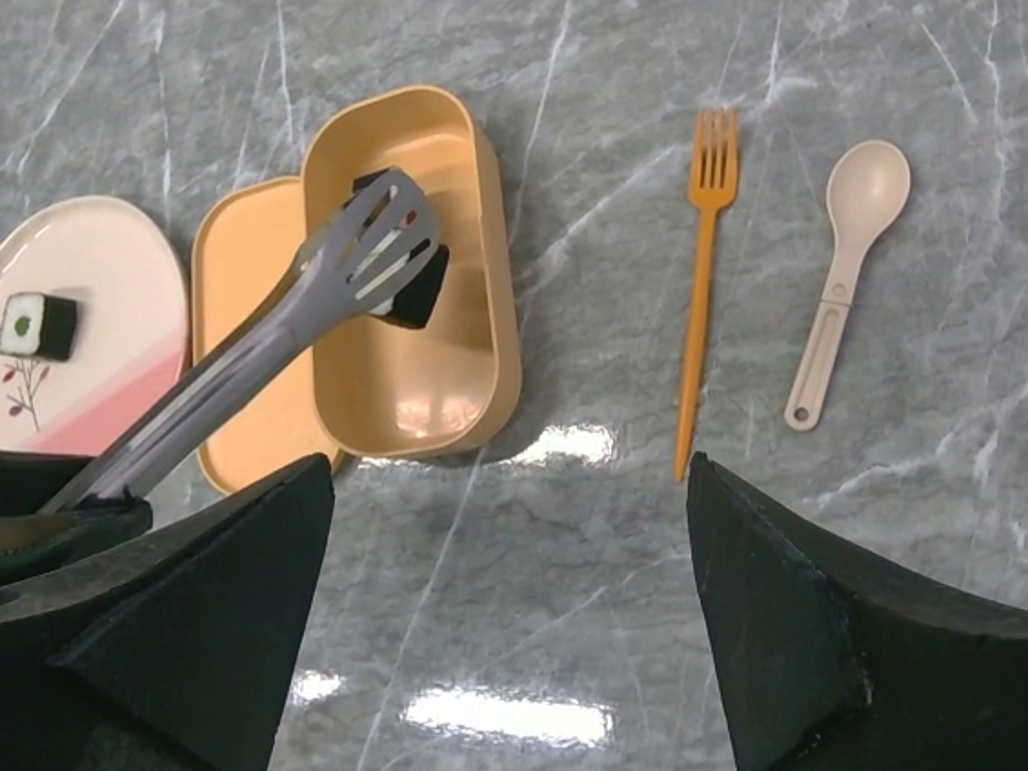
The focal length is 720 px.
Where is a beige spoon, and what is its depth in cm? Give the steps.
Pixel: (870, 175)
Edge pixels: (789, 425), (883, 142)
Size in pixels = sqrt((883 - 789)**2 + (425 - 142)**2) = 298 px
Physical size ~ 13.3 cm
Distance = focal length * physical size / size in pixels = 720 * 13.3 / 298 = 32.1 cm
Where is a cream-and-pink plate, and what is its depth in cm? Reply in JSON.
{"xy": [93, 251], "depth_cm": 47.3}
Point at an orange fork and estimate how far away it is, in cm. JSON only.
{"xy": [717, 139], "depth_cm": 34.9}
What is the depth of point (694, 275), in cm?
34.2
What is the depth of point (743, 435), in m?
0.330
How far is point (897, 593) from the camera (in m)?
0.078
